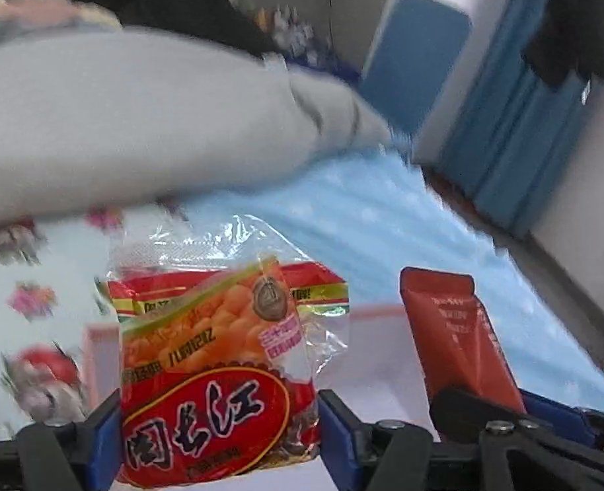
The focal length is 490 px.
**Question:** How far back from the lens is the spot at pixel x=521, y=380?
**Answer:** The spot at pixel x=521, y=380 sits about 626 mm away.

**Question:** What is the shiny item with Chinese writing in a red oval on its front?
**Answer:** It is a plastic snack packet.

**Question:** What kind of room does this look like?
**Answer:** A bedroom

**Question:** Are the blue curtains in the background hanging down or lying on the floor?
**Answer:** The blue curtains are hanging down.

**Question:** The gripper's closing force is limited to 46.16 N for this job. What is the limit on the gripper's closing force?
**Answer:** 46.16 N

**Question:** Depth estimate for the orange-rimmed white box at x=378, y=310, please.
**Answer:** About 471 mm.

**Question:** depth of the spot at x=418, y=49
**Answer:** 1739 mm or so.

